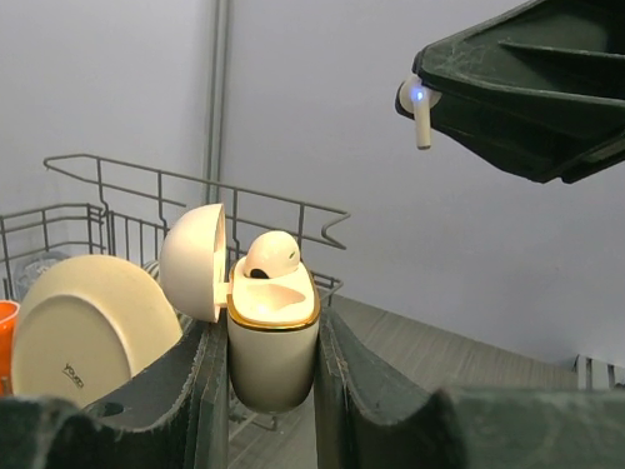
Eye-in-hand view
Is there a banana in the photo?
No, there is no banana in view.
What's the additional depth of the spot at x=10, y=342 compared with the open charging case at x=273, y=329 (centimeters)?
32.4
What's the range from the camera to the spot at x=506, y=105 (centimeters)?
19.3
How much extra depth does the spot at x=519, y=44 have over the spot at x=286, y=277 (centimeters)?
6.7
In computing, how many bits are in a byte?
Eight bits
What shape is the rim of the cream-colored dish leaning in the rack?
Round
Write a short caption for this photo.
Robot grippers with earbuds near a dish rack
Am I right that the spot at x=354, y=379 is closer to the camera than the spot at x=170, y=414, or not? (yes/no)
No.
